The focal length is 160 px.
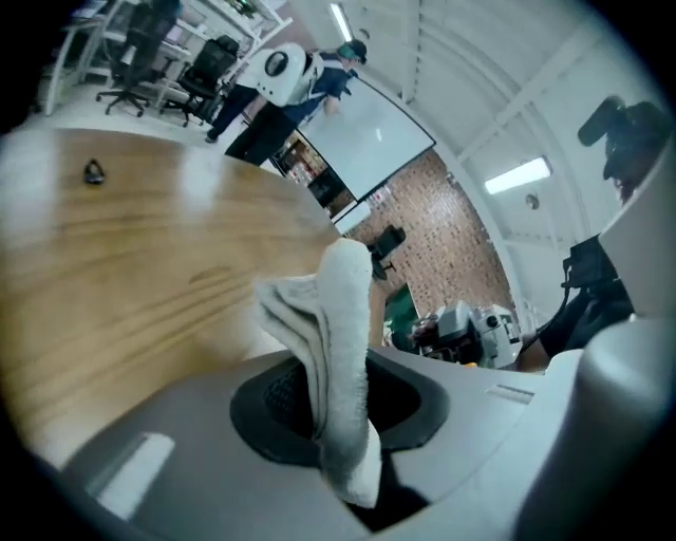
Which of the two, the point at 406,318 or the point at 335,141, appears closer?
the point at 335,141

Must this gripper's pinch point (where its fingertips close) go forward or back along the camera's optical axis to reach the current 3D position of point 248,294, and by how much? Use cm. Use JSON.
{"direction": "forward", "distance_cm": 7.2}

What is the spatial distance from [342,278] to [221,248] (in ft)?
0.609

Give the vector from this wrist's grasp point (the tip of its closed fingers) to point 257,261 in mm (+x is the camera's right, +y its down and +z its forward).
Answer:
(-128, -62, 113)

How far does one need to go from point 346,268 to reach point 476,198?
3.572 metres

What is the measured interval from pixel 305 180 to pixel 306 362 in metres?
3.090

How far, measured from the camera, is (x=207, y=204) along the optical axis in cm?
18.8

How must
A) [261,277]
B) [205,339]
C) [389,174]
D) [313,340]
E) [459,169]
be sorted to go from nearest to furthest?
[313,340] → [205,339] → [261,277] → [389,174] → [459,169]

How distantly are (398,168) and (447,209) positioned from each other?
192.8 centimetres

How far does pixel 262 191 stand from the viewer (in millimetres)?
333

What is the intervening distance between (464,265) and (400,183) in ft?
6.406

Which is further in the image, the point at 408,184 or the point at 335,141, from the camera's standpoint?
the point at 408,184

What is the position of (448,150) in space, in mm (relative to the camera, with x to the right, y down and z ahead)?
(2042, -2165, 2206)

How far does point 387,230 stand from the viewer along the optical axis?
255.4 cm

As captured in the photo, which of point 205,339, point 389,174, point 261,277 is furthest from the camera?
point 389,174

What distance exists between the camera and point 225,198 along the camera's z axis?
0.739 ft

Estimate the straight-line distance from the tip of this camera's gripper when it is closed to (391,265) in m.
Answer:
2.863

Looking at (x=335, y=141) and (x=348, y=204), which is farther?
(x=348, y=204)

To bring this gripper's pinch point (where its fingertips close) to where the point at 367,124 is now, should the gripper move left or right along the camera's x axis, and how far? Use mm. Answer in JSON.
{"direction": "right", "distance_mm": 266}

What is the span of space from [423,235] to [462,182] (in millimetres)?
1264

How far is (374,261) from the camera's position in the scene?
2.510 metres

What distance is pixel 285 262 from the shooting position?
277 millimetres

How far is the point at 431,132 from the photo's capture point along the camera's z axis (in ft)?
7.219

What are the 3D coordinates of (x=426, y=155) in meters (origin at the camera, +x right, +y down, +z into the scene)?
(1.612, -2.042, 2.348)

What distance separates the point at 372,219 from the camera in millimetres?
2892

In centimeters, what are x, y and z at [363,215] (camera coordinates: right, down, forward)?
(43.8, -88.7, 260.7)

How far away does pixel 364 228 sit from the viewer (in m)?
2.970
